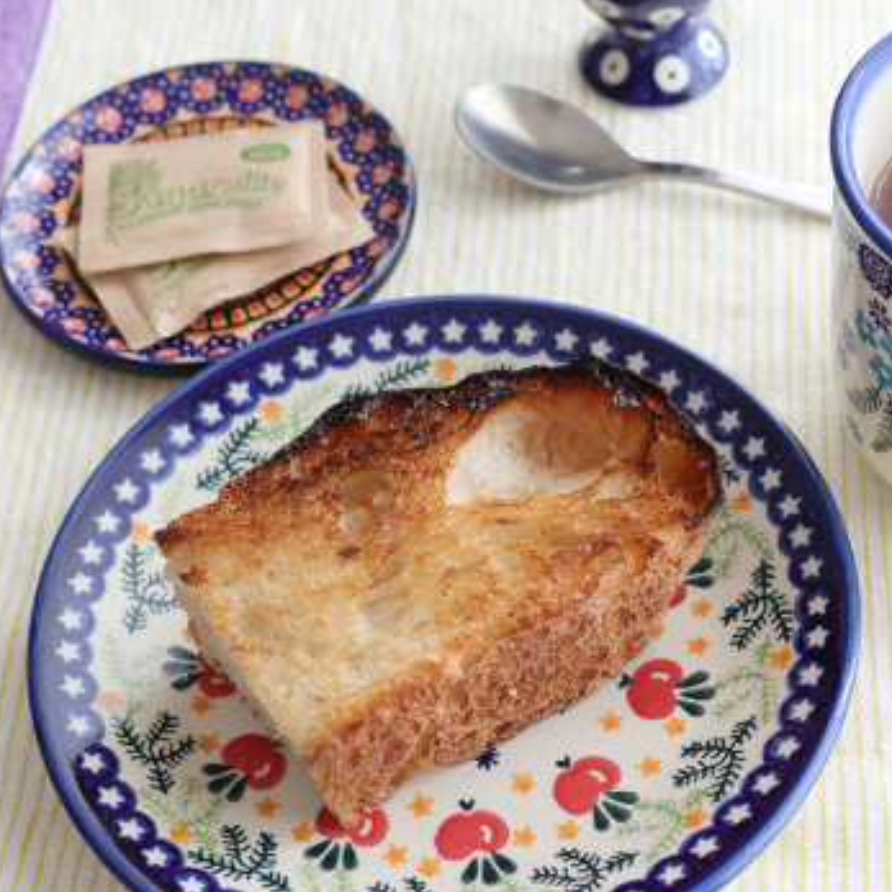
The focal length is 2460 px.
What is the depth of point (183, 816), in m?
0.512
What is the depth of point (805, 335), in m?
0.608
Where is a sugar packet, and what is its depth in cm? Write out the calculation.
Position in the image: (212, 273)
Endpoints: (104, 307), (368, 224)
Size in the image = √((368 - 104)² + (307 - 224)²) = 277 px
True size ≈ 6.9 cm
Distance = focal length · true size / size in the image = 2460 · 6.9 / 277 = 61.3 cm
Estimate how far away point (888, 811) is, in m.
0.524
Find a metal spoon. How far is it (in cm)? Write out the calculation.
Position in the image: (587, 150)
Endpoints: (453, 116), (831, 212)
Size in the image = √((831 - 453)² + (212 - 116)²) = 390 px
True size ≈ 10.2 cm
Distance = focal length · true size / size in the image = 2460 · 10.2 / 390 = 64.3 cm
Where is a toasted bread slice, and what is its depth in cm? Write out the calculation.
Position in the image: (443, 564)
Endpoints: (212, 661), (710, 446)
Size in the image = √((710 - 212)² + (661 - 446)²) = 542 px
True size ≈ 11.6 cm
Distance = focal length · true size / size in the image = 2460 · 11.6 / 542 = 52.6 cm
